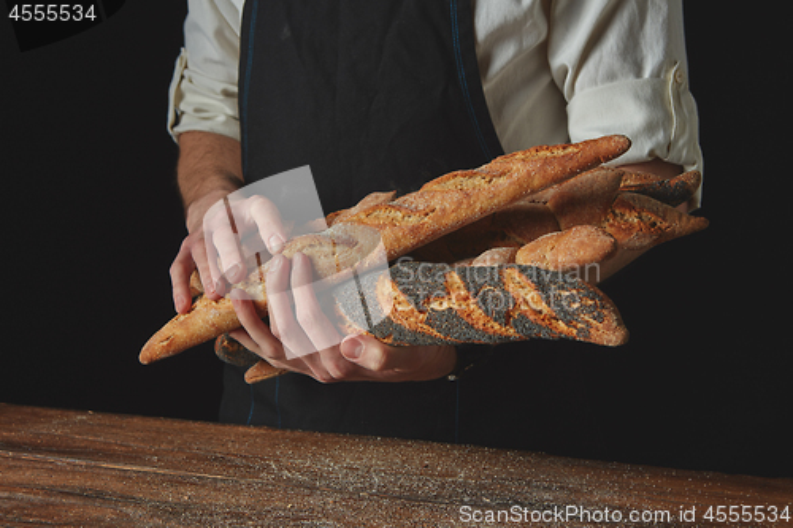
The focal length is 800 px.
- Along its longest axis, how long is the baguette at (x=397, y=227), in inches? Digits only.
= 17.8
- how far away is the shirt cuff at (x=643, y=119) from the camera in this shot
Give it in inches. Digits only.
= 33.0
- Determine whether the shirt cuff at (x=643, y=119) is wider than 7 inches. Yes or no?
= no
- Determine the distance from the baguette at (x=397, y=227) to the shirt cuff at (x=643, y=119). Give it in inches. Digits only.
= 12.7
